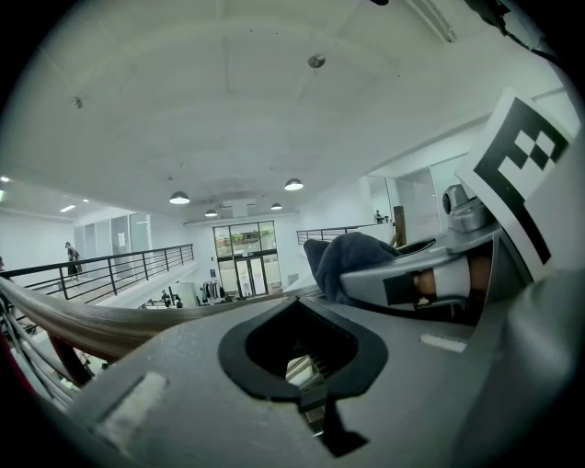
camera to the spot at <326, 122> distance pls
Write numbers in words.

Two hundred seventy-nine centimetres

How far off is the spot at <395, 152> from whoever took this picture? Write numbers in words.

One hundred eighty-eight centimetres

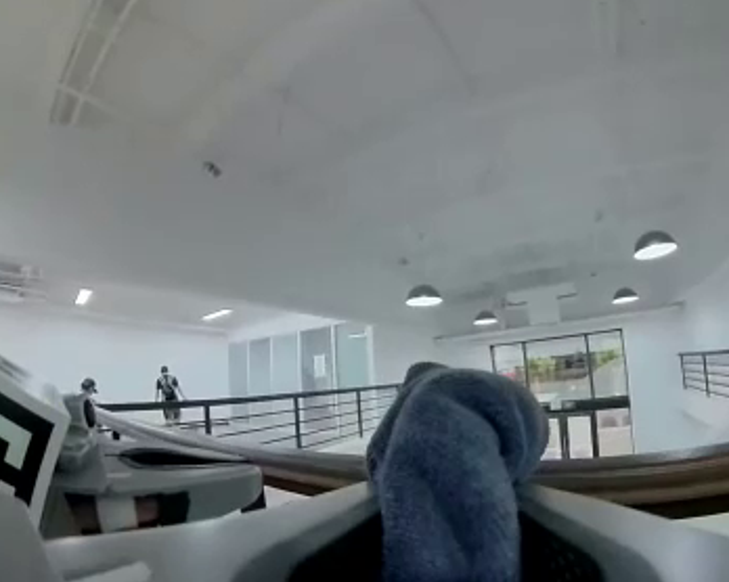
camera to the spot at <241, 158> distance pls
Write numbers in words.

Three hundred fifty-three centimetres

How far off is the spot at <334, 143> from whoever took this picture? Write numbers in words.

Three hundred forty-two centimetres

